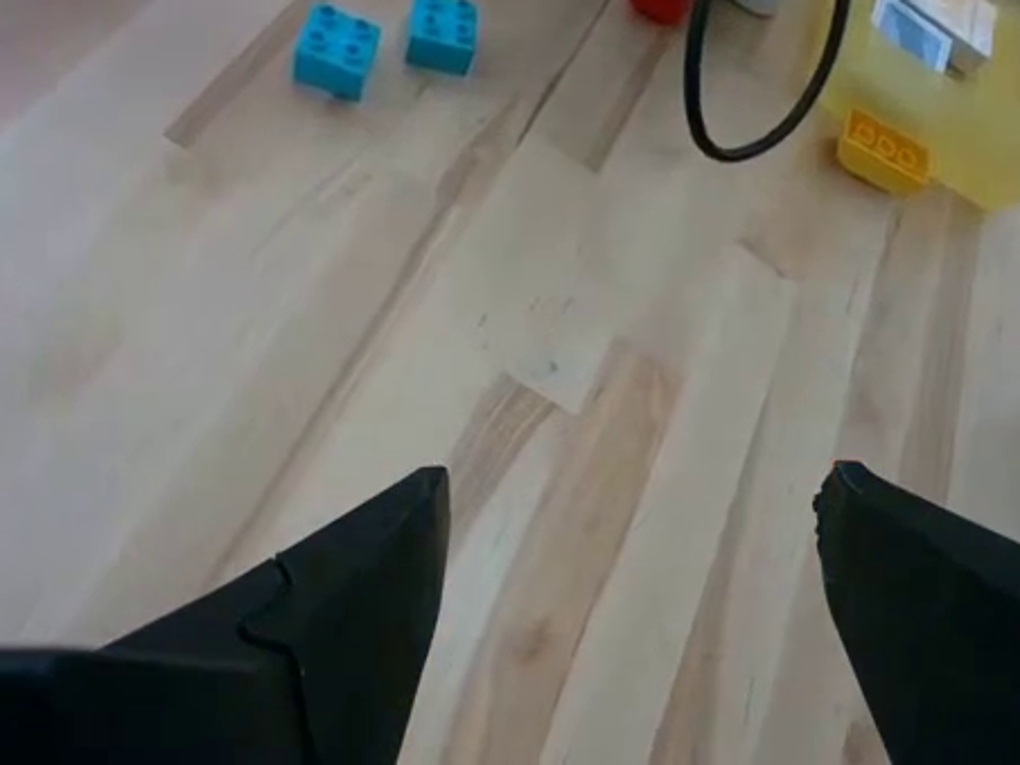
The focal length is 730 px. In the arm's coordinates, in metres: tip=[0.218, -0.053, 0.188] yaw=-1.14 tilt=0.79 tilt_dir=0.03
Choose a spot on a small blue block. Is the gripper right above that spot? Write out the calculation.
Small blue block: at (441, 12)
Going straight down, the gripper lands at: (405, 585)
Error right in the picture ≈ -0.005 m, ignoring height (the point only appears right of the landing spot because of the viewpoint)
Error up in the picture ≈ 0.275 m
Picture right, in the arm's axes = (cos(yaw), sin(yaw)) = (cos(-1.14), sin(-1.14)) = (0.418, -0.909)
Picture up, in the arm's axes = (-sin(yaw), cos(yaw)) = (0.909, 0.418)
Move = error right × picture right + error up × picture up = -0.005 × (0.418, -0.909) + 0.275 × (0.909, 0.418) = (0.248, 0.119) m
Goal = tip + move = (0.218, -0.053) + (0.248, 0.119) = (0.466, 0.066) m
Length of the move = √(0.248² + 0.119²) = 0.275 m
Lined up (within 0.02 m)? 0.275 ≥ 0.02, so no
